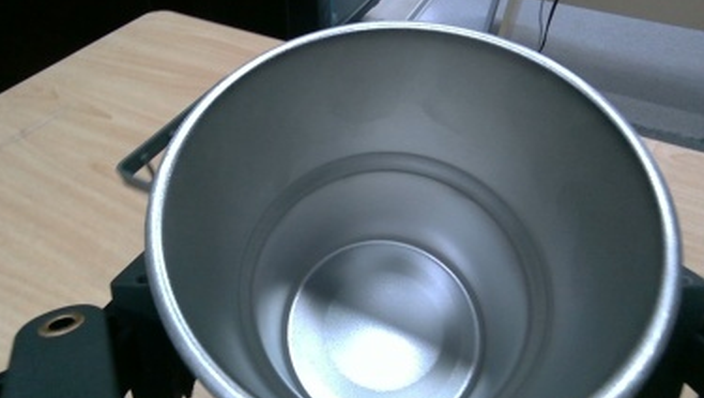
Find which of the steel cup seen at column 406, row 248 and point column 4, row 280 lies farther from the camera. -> point column 4, row 280
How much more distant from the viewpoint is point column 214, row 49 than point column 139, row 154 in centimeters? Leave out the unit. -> 26.4
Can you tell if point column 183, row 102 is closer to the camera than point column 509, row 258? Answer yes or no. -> No
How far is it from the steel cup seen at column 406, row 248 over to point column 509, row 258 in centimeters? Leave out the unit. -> 2.6
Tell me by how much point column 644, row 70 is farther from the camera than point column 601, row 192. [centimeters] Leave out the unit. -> 164.6
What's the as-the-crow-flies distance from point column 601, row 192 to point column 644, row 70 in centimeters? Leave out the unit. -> 210.6
